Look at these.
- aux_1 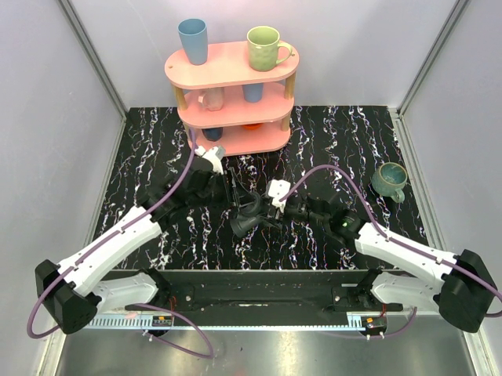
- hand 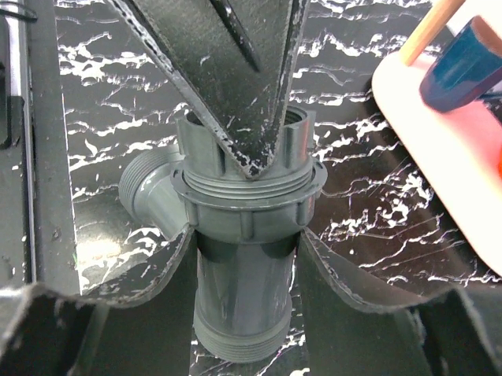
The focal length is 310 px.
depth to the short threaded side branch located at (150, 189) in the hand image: 178 mm.
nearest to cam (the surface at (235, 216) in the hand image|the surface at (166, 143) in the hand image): The surface at (235, 216) in the hand image.
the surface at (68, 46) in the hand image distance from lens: 406 mm.
